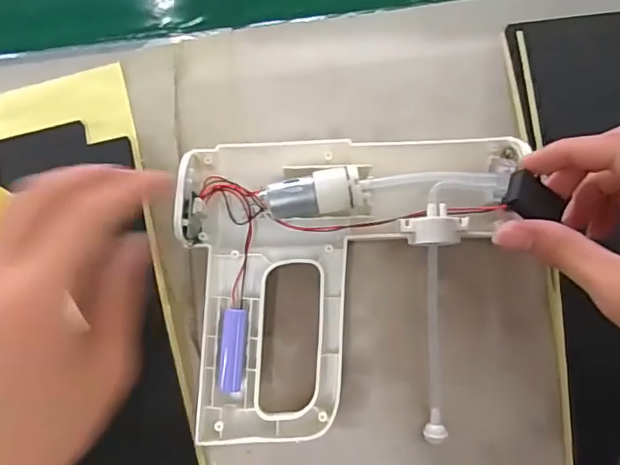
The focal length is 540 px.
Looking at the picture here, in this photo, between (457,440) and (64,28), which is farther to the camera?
(64,28)

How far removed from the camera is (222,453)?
34.5 cm

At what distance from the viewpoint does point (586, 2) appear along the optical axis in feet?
1.24

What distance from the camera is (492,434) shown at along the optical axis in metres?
0.34

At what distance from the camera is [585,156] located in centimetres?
25.9

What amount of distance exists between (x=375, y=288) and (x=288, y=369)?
0.08 meters

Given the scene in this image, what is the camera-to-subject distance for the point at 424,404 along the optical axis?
0.35 meters

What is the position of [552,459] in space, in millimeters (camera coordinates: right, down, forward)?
(147, 137, 333)

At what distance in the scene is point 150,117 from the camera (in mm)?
376

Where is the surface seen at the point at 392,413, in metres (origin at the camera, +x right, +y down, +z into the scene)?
(0.053, 0.115, 0.346)

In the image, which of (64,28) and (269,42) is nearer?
(269,42)

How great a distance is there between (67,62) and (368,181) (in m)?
0.24

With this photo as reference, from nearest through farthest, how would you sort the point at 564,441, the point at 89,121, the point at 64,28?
the point at 564,441 → the point at 89,121 → the point at 64,28

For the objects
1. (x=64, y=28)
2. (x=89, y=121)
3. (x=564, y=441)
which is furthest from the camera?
(x=64, y=28)

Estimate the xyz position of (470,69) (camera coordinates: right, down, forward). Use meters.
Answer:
(0.112, -0.113, 0.378)

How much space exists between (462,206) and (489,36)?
133 mm

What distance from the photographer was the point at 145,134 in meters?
0.37

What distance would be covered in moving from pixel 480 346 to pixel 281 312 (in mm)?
130

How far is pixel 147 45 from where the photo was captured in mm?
384

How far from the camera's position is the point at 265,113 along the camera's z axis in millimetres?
380

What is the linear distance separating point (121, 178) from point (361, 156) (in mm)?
162

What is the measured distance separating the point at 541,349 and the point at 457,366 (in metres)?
0.05
